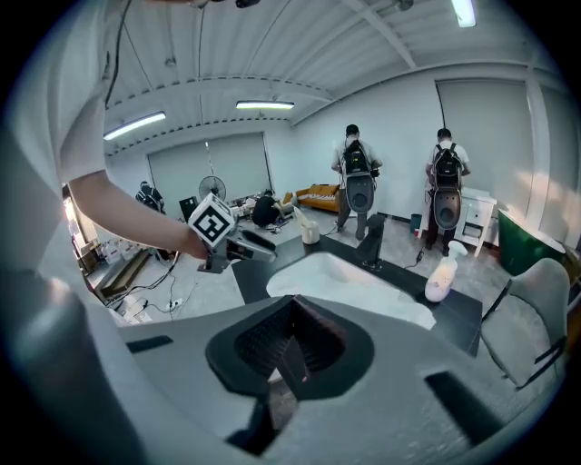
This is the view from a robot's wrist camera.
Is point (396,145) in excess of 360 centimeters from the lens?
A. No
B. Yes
A
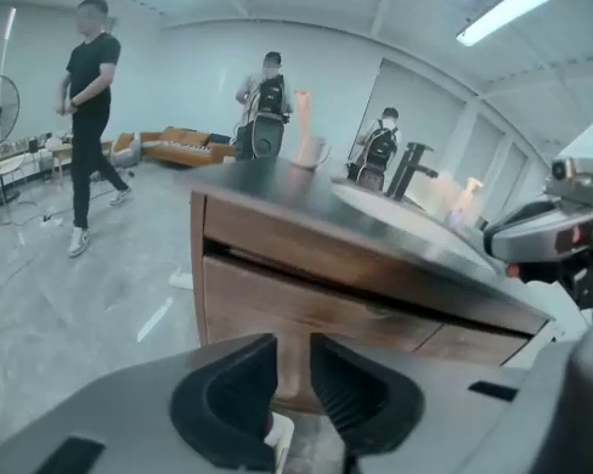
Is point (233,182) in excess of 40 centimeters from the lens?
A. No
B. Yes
A
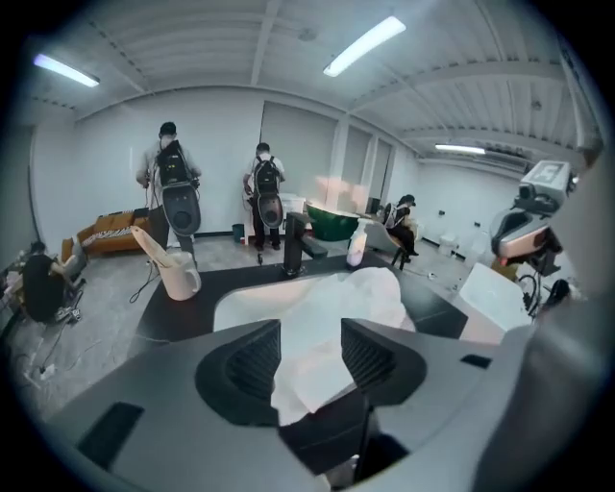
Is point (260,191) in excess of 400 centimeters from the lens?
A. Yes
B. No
B
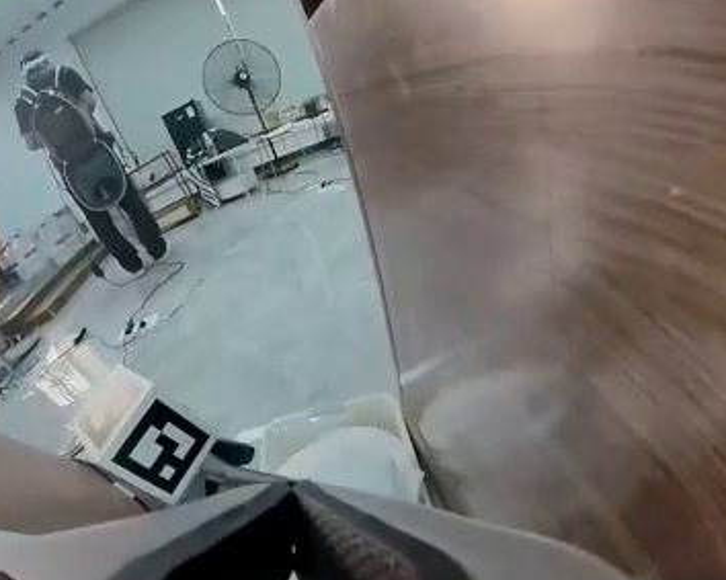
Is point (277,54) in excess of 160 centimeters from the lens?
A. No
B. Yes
B
